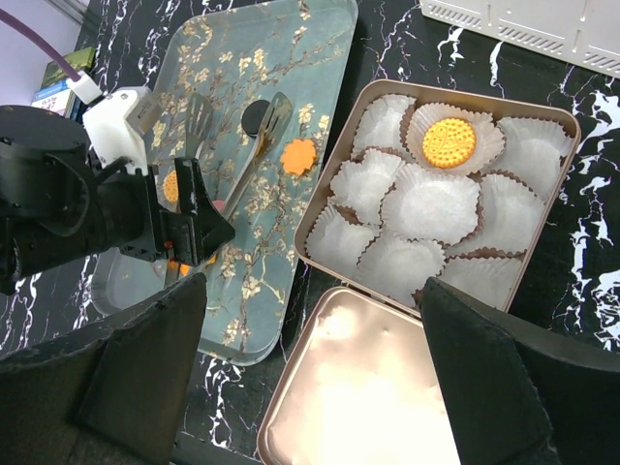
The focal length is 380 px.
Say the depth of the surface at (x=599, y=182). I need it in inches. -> 11.9 inches
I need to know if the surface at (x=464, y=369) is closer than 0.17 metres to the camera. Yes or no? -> Yes
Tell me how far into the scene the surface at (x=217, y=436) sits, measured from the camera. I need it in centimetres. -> 39.4 centimetres
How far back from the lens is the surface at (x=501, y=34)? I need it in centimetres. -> 35.9 centimetres
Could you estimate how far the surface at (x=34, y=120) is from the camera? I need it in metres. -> 0.243 metres
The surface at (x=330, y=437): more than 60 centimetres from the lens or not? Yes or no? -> No
